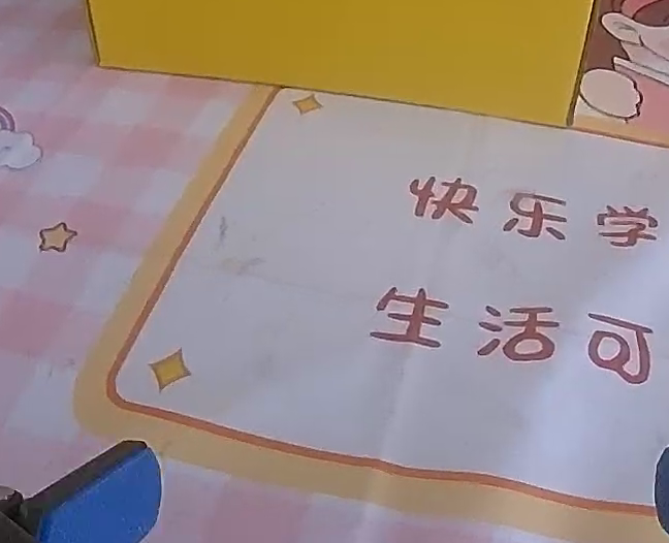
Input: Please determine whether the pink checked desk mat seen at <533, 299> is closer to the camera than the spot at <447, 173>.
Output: yes
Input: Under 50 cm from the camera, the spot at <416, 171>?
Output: yes
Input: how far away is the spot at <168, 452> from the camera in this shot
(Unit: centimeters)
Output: That's 22.5 cm.
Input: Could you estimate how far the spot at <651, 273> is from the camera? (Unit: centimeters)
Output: The spot at <651, 273> sits about 27.4 cm away.
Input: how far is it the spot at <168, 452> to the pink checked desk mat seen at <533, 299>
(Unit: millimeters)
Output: My estimate is 134 mm.
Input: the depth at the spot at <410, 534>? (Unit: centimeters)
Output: Around 20.6 cm.
